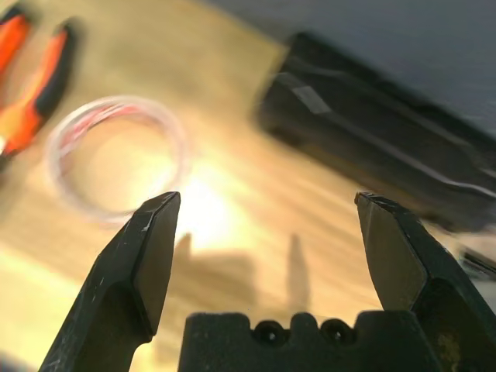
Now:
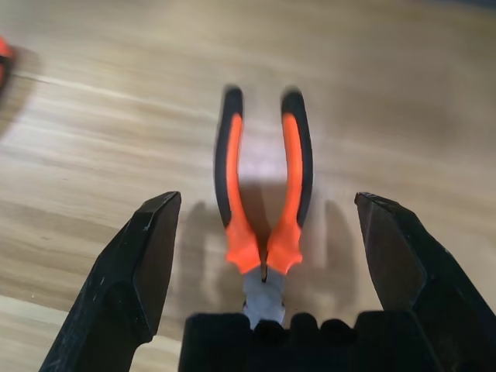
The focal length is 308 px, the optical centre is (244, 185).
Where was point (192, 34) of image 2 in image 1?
out of view
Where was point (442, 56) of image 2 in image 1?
[192, 34]
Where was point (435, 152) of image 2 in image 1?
[164, 94]
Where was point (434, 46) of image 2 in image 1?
[189, 25]
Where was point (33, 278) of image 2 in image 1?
out of view
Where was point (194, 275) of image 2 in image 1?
out of view
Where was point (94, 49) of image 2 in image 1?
out of view
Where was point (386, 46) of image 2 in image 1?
[155, 15]
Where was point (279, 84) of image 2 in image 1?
[62, 14]
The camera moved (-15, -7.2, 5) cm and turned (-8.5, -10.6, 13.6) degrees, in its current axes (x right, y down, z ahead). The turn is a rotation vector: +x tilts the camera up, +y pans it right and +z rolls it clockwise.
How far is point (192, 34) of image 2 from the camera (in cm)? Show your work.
Match in image 1: out of view, so can't triangulate
Depth by eye ≈ 19.7 cm
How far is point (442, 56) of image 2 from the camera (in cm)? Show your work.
Match in image 1: (192, 34)
Lens distortion: small
With the camera's turn undone = (192, 34) rotated by (8.5, 10.6, -13.6) degrees = (206, -11)
Shift in x = 206 − 442 = -236 px
Pixels from centre = 206 − 244 = -38 px
Depth = (focal length × move right − pixels from centre × move ahead) ÷ shift = (308 × (-15) − (-38) × 5) ÷ (-236) = (-4620 − (-190)) ÷ (-236) = -4430 ÷ (-236) = 18.8 cm
